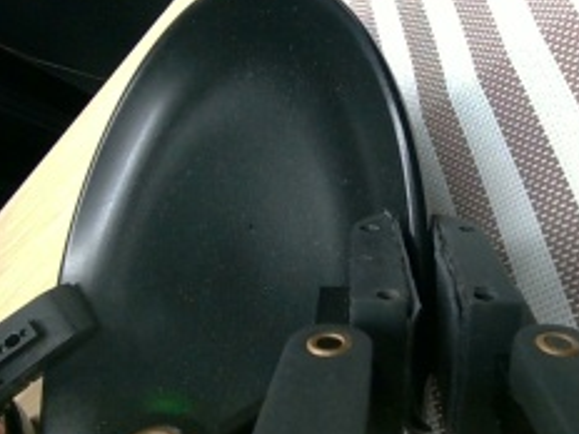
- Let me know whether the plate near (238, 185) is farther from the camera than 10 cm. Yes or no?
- Yes.
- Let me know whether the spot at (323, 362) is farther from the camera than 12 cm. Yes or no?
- No.
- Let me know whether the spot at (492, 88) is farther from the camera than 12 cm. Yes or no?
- Yes.
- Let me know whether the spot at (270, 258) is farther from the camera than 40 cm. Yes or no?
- No.
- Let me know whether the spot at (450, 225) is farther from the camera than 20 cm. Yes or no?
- No.
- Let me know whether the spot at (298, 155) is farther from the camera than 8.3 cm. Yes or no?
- Yes.
